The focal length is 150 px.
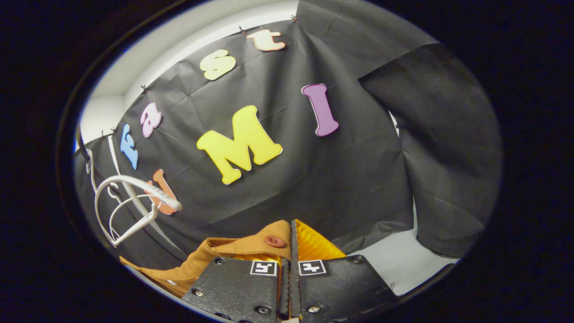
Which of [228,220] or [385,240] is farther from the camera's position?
[385,240]

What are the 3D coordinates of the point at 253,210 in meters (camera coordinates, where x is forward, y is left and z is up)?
(0.715, 0.182, -0.272)

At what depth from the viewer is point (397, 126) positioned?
601mm

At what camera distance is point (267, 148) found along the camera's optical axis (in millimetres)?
673

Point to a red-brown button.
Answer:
[274,242]

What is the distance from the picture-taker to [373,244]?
2.891 ft

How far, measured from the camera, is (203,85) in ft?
1.863

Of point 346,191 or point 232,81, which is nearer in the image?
point 232,81

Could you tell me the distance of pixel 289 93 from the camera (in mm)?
626

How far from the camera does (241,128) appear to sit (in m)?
0.643

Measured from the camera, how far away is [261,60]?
0.579m

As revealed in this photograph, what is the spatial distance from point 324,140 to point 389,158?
16.04 inches

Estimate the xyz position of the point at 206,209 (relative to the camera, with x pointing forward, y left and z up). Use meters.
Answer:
(0.666, 0.451, -0.276)

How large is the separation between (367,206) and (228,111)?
1035mm

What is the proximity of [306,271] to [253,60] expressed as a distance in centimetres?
91.5

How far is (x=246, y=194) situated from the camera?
0.699 metres

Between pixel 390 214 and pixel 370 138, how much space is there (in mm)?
676

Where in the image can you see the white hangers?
(130,206)

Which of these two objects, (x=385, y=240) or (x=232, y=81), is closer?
(x=232, y=81)
